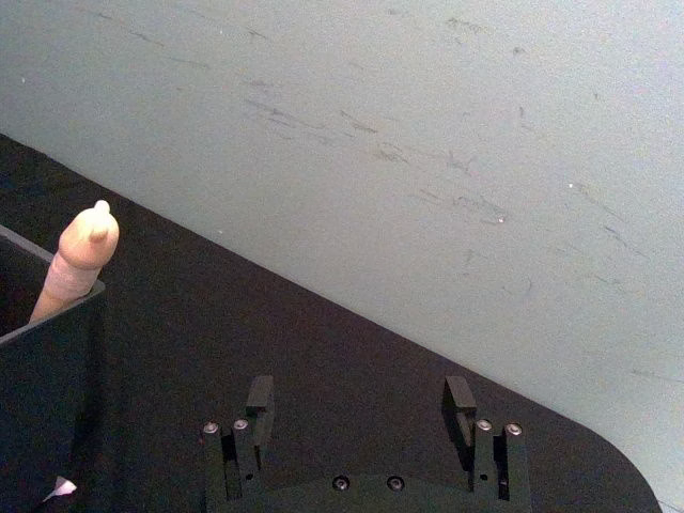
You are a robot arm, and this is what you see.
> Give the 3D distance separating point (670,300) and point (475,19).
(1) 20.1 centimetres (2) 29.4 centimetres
2
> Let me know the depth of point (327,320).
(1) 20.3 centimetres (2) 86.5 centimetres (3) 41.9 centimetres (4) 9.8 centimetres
3
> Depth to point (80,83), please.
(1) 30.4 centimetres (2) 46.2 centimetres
2
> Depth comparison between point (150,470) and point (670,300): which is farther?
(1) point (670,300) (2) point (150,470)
1
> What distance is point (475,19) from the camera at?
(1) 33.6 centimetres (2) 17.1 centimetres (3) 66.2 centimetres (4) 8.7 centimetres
1
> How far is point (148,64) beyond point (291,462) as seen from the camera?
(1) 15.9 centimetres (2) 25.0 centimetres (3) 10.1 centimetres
1
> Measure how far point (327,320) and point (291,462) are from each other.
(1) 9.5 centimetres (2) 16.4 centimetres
2
